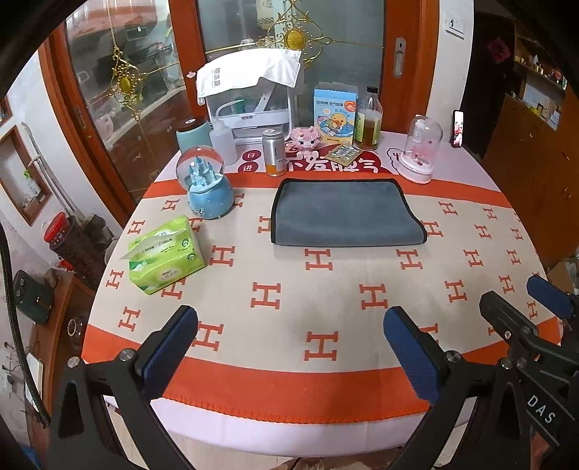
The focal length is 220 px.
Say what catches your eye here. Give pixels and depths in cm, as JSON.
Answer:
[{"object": "tablecloth", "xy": [290, 275], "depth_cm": 37.2}]

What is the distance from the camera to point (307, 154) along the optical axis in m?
0.581

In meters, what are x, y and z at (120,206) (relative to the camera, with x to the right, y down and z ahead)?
(-1.049, -0.242, 1.090)

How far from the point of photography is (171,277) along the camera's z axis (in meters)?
0.354

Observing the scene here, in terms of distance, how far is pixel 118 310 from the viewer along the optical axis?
33.7cm

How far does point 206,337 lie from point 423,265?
400 mm

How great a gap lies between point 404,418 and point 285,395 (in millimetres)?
181

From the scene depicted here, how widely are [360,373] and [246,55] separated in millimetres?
757

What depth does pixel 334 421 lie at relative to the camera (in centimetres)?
22.8

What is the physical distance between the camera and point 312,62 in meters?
0.585

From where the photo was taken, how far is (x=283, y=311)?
1.097ft

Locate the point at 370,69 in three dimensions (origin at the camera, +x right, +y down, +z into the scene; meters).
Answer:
(0.298, -0.632, 0.578)

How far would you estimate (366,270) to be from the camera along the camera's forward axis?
1.206ft

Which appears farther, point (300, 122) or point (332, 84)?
point (300, 122)

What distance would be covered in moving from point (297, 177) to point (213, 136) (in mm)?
252

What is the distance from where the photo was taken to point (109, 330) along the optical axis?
309 mm

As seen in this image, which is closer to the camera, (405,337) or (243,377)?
(405,337)

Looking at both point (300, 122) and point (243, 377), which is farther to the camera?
point (300, 122)
